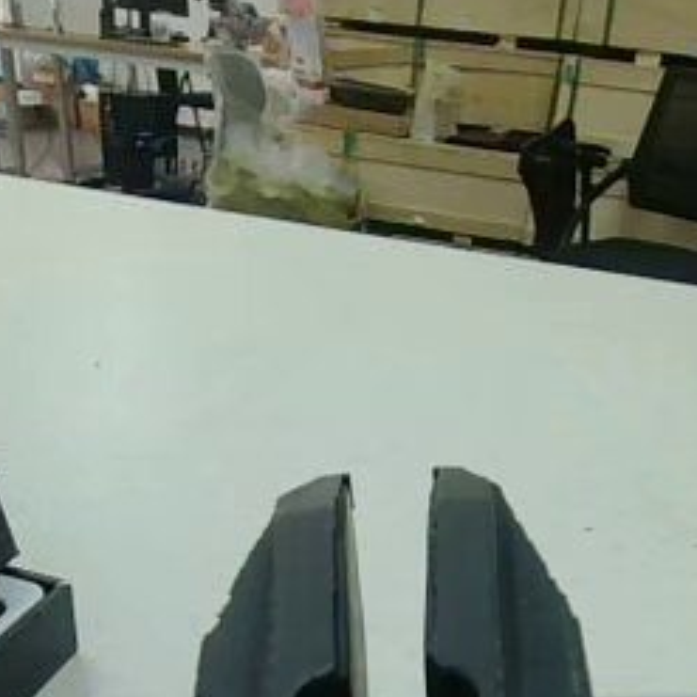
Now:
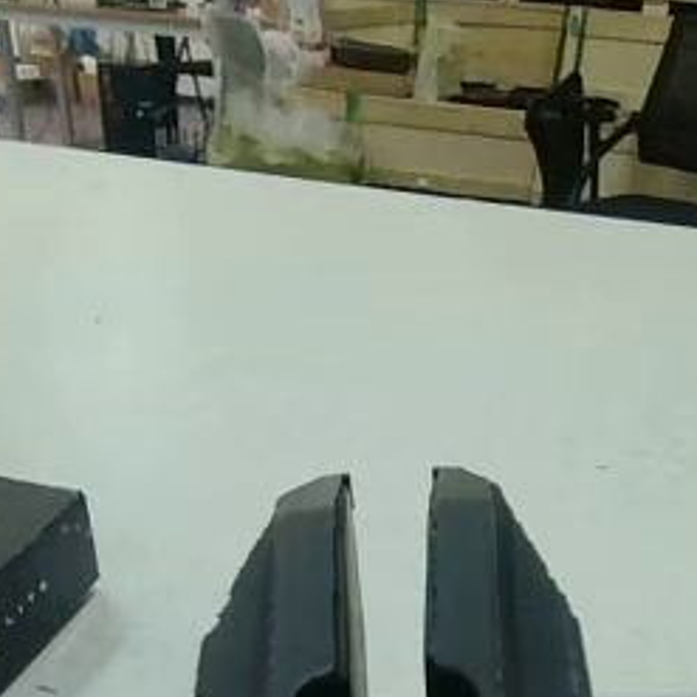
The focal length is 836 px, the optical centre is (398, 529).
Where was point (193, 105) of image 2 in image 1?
[192, 136]
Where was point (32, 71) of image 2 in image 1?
[34, 98]
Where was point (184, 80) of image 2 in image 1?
[185, 111]
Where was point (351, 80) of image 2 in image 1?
[349, 118]
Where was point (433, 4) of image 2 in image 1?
[431, 48]
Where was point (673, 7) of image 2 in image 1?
[665, 58]
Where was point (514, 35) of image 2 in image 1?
[510, 80]
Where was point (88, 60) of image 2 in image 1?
[90, 89]
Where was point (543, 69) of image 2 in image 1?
[537, 114]
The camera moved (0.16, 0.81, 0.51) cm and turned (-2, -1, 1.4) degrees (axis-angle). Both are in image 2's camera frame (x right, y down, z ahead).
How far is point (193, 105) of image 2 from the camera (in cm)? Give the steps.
In image 1: (192, 136)
Lens distortion: small
With the camera's turn undone = (192, 136) rotated by (2, 1, -1.4) degrees = (194, 107)
Shift in y = 107 − 105 = 2 px, too small to triangulate
Depth by eye ≈ 362.9 cm
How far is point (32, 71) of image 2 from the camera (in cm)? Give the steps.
In image 1: (34, 98)
Lens distortion: small
With the camera's turn undone = (34, 98) rotated by (2, 1, -1.4) degrees = (34, 73)
Shift in x = 34 − 32 = 2 px, too small to triangulate
Depth by eye ≈ 374.9 cm
